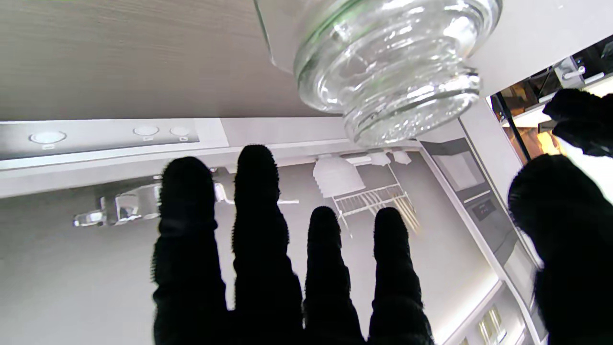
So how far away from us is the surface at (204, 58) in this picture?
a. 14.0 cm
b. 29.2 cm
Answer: b.
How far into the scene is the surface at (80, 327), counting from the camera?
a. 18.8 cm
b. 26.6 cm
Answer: b.
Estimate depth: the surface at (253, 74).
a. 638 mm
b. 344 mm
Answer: b.
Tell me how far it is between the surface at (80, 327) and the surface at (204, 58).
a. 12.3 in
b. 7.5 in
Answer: a.
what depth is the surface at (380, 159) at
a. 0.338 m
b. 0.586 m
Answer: b.
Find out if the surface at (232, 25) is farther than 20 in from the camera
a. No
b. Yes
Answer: a.
